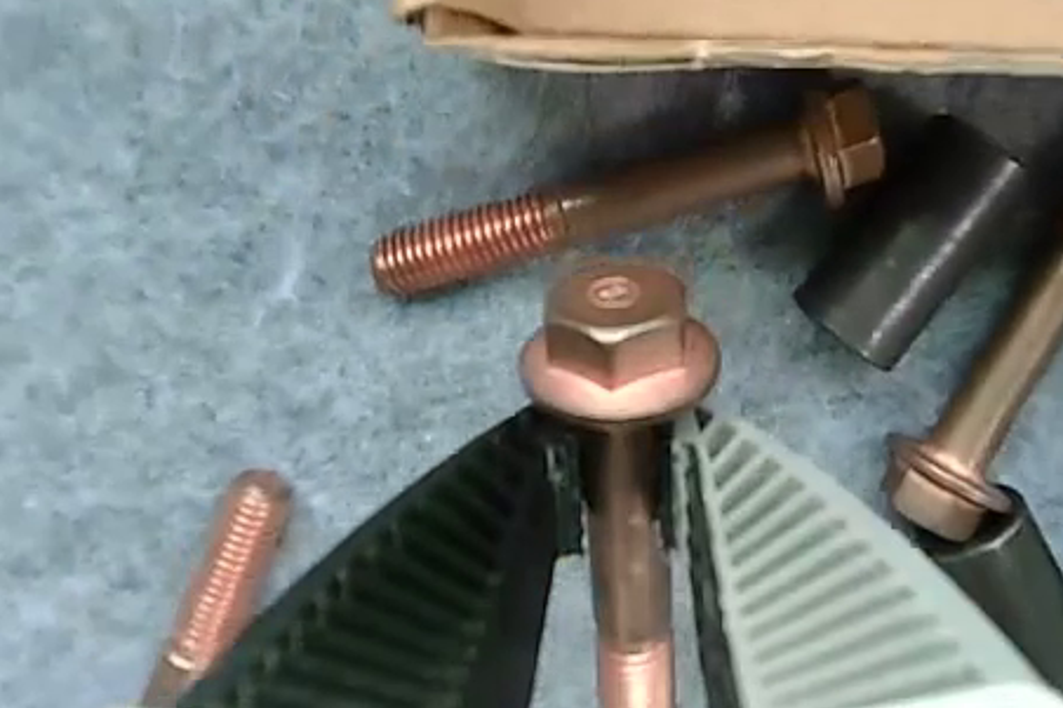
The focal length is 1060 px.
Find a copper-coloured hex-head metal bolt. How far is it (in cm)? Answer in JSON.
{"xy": [831, 147], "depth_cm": 14.5}
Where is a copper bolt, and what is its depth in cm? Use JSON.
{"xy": [215, 608], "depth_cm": 16.3}
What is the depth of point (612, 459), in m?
0.121
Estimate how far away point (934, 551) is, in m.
0.162
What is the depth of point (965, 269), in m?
0.151
